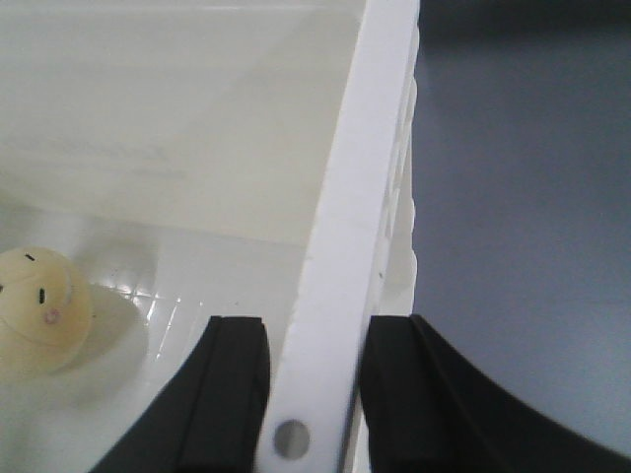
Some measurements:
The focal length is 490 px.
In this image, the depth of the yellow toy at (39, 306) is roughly 28.7 centimeters.
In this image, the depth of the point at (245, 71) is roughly 18.5 centimeters.
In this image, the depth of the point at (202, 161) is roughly 28.2 centimeters.
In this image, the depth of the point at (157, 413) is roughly 7.8 centimeters.
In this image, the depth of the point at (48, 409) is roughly 33.3 centimeters.
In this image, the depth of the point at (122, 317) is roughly 35.4 centimeters.
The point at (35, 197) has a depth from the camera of 38.6 centimeters.
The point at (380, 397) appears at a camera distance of 8.8 centimeters.
